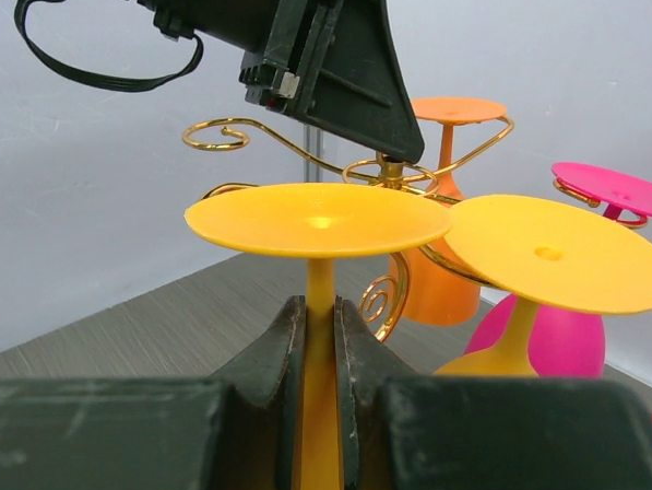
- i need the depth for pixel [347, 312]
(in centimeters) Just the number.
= 12.6
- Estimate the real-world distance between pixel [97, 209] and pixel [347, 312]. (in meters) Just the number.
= 0.612
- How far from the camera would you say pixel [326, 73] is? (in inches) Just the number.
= 7.9
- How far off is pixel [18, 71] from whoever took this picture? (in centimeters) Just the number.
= 50.6
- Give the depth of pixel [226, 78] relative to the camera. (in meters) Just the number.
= 0.686
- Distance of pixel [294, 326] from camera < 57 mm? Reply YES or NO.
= NO
